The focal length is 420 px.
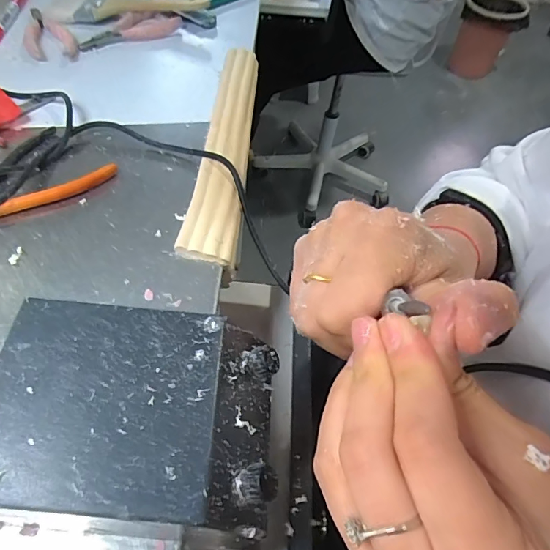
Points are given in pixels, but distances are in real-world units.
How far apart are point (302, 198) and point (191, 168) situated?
3.696 feet

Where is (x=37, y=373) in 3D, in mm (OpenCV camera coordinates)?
(-95, 40, 158)

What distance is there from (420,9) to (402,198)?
1.000 meters

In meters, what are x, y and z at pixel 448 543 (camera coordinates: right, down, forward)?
(0.043, 0.067, 0.107)

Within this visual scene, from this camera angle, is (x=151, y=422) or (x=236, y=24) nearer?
(x=151, y=422)

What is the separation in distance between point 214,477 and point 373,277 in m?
0.093

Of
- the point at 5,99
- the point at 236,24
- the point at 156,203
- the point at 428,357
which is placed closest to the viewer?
the point at 428,357

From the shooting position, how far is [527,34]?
235.8 centimetres

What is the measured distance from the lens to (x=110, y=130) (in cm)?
38.1

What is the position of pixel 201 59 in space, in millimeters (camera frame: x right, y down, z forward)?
(-87, -251, 489)

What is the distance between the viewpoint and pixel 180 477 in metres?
0.145

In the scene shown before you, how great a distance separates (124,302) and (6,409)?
0.452ft

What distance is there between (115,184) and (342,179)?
125.1 centimetres

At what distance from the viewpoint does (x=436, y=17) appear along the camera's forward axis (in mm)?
1068

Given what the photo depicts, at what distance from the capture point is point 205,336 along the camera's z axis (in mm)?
179

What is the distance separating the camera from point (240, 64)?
0.476 m

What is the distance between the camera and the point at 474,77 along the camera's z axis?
83.59 inches

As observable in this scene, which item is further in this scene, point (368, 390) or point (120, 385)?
point (120, 385)

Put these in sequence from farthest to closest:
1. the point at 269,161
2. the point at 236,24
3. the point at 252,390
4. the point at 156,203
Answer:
1. the point at 269,161
2. the point at 236,24
3. the point at 156,203
4. the point at 252,390

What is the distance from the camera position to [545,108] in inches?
86.33

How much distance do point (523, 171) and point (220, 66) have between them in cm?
33.0

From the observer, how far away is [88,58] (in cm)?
46.0

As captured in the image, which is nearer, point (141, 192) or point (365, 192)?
point (141, 192)
